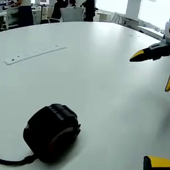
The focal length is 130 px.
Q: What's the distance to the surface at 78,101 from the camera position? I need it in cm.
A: 31.9 cm
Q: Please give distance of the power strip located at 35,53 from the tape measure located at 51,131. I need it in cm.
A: 43.3 cm
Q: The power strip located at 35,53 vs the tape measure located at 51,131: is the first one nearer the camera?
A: no
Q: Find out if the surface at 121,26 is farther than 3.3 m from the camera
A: no
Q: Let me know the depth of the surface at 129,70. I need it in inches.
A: 20.3 in
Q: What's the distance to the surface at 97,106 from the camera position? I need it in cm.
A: 31.5 cm
